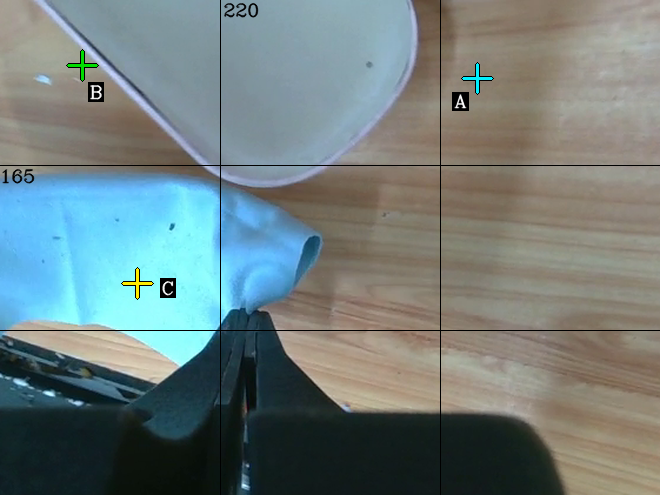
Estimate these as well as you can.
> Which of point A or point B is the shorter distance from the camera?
point A
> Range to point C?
158 mm
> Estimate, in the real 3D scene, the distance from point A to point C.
115 mm
